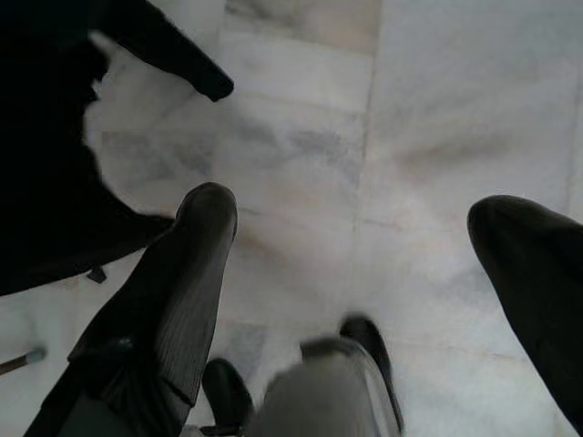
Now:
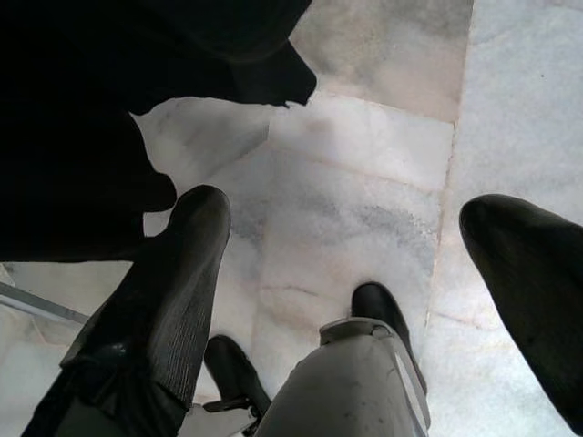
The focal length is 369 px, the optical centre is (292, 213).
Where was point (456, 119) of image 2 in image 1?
[375, 52]
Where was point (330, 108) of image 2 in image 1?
[266, 50]
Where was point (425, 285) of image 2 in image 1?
[353, 196]
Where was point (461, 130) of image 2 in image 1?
[378, 61]
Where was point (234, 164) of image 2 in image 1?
[184, 104]
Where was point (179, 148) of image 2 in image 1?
[135, 94]
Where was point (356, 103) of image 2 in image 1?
[289, 43]
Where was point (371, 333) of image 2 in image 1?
moved
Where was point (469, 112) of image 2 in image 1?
[385, 45]
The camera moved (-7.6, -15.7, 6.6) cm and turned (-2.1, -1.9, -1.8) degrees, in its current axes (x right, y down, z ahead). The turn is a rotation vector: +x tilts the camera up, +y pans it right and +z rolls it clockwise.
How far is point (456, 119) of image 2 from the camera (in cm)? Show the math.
Same point in image 1: (375, 52)
Lens distortion: small
Without the rotation = (375, 52) rotated by (2.1, 1.9, 1.8) degrees = (395, 37)
Shift in y = 37 - 119 = -82 px
Pixels from centre = 37 - 213 = -176 px
Depth = (focal length * move down - pixels from centre * move ahead) / shift = (369 * (-15.7) - (-176) * 6.6) / (-82) = (-5793.3 - (-1161.6)) / (-82) = -4631.7 / (-82) = 56.5 cm
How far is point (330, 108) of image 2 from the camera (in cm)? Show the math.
Same point in image 1: (266, 50)
Lens distortion: small
Without the rotation = (266, 50) rotated by (2.1, 1.9, 1.8) degrees = (283, 33)
Shift in y = 33 - 108 = -75 px
Pixels from centre = 33 - 213 = -180 px
Depth = (focal length * move down - pixels from centre * move ahead) / shift = (369 * (-15.7) - (-180) * 6.6) / (-75) = (-5793.3 - (-1188)) / (-75) = -4605.3 / (-75) = 61.4 cm
